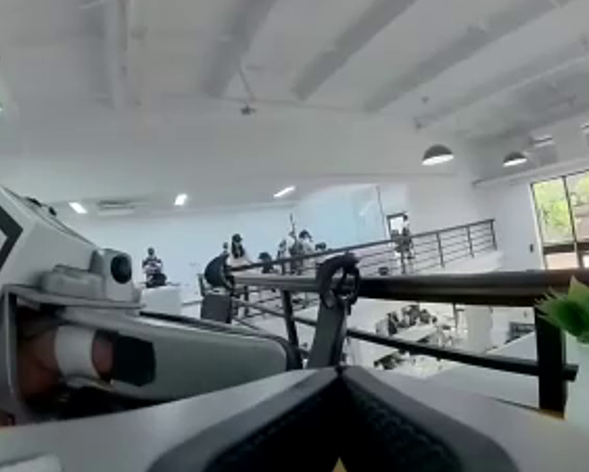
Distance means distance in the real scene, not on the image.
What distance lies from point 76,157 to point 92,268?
548.9 centimetres

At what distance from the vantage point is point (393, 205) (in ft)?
20.14

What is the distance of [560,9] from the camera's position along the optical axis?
2.64 metres

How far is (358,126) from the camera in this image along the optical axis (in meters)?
5.77

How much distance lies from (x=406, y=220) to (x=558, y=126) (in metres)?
3.71

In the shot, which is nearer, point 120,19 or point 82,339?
point 82,339

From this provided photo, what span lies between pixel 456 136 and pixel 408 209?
1.98 m

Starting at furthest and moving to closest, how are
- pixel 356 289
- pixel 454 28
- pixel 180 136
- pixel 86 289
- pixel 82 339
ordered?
pixel 180 136
pixel 454 28
pixel 356 289
pixel 86 289
pixel 82 339

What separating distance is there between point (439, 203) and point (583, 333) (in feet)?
20.71

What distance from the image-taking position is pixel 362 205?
6226 mm

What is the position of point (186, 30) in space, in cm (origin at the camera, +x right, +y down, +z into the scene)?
(-131.0, -235.5, 327.0)

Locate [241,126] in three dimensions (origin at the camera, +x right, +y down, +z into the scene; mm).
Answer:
(-928, -1843, 5241)

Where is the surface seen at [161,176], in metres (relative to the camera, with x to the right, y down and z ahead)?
(-2.158, -0.942, 5.018)

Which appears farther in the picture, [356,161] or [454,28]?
[356,161]

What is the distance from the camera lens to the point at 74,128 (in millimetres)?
4187

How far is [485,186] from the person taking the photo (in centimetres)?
599.8

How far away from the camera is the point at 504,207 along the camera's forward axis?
5865 millimetres

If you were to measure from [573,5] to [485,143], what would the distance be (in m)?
3.61

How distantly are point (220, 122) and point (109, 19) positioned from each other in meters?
2.68

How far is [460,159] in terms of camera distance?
6037 mm

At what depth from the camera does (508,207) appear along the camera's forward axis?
229.96 inches

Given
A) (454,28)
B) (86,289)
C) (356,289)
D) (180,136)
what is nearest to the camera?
(86,289)

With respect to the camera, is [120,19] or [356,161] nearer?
[120,19]
